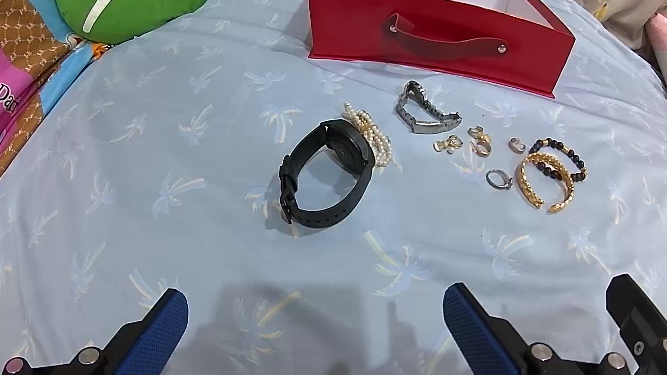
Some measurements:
- Suppose this photo were printed on window glass so it reads correctly from indoors. Seen from indoors, is the black watch to the left or right of the gold cuff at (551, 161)?
- Left.
- Which direction, left or right as seen by the camera, moves the gold cuff horizontally farther from the black watch?
- Right.
